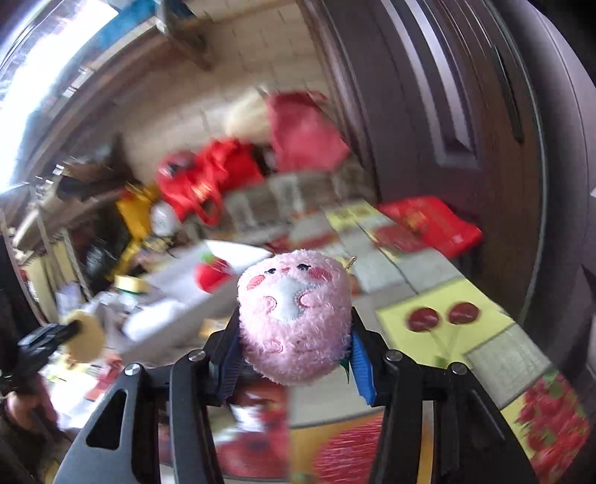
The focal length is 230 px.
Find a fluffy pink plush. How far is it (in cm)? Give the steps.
Pixel: (294, 298)
Edges: (240, 320), (350, 314)
Size in the image = sqrt((350 - 240)^2 + (320 - 314)^2) = 110 px
Real size ≈ 4.9 cm
Distance = focal length * real size / size in the image = 230 * 4.9 / 110 = 10.2 cm
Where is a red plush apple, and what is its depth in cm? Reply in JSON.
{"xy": [214, 271], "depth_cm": 37.9}
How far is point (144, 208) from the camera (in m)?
0.925
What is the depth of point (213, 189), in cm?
75.0
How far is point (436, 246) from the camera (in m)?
0.528
